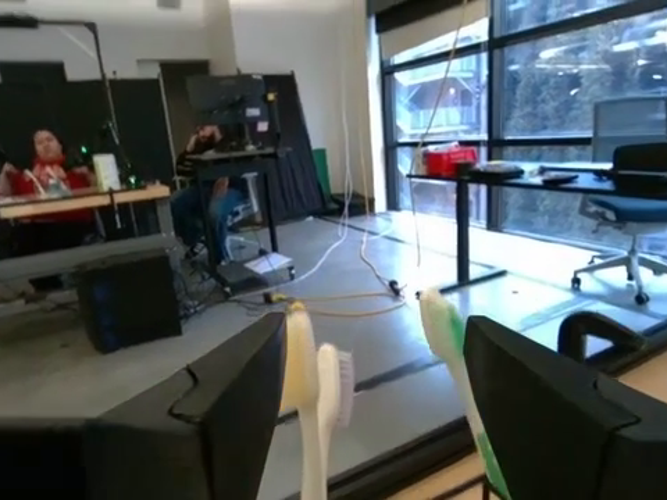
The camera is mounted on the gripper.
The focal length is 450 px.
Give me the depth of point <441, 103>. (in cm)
around 461.3 centimetres
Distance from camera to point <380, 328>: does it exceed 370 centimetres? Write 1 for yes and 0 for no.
0
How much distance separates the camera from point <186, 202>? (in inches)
around 138.7 inches
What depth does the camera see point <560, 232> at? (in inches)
around 143.1 inches
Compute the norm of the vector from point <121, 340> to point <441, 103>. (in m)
around 3.708 metres
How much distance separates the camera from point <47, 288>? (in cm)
around 275.2 centimetres
